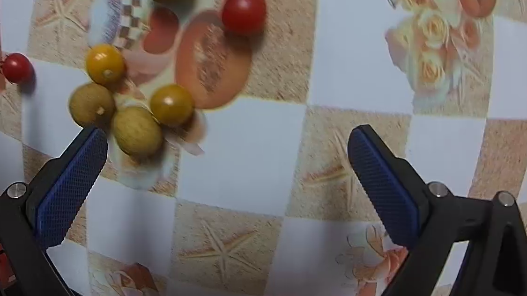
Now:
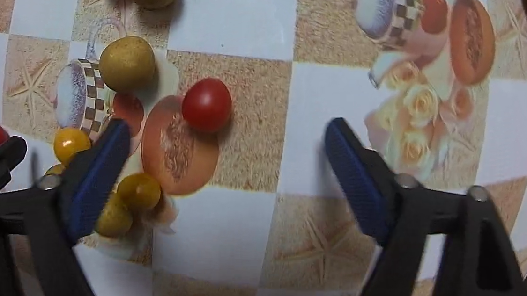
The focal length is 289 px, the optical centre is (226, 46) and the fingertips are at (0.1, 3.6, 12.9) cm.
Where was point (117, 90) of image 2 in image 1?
[157, 0]
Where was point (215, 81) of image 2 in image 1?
out of view
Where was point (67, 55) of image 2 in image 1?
out of view
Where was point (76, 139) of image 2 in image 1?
[110, 53]
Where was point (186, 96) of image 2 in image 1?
[224, 4]
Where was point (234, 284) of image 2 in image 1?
[260, 213]
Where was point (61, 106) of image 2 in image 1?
[93, 29]
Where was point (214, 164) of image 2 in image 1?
[247, 74]
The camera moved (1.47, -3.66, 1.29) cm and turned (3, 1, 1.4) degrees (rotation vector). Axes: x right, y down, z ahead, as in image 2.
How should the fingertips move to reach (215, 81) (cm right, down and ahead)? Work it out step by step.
Match in image 1: out of view, so can't triangulate
Estimated depth ≈ 12.7 cm
Right of the camera = (x - centre x) × depth / focal length = (215 - 226) × 12.7 / 289 = -0.5 cm
Down from the camera = (y - centre y) × depth / focal length = (81 - 46) × 12.7 / 289 = 1.5 cm
From the fingertips = (right, down, depth) - fingertips = (-0.5, 1.5, 12.7) - (0.1, 3.6, 12.9) = (-0.6, -2.1, -0.2) cm
Is that point where the fingertips would close? no
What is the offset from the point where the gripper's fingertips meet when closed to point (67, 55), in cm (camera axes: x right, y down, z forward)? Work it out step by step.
Match in image 1: out of view, so can't triangulate
Estimated depth ≈ 15.4 cm
Right of the camera ≈ -9.5 cm
Down from the camera ≈ 0.6 cm
From the fingertips = (right, down, depth) - fingertips = (-9.5, 0.6, 15.4) - (0.1, 3.6, 12.9) = (-9.6, -3.0, 2.5) cm
Is that point where the fingertips would close? no
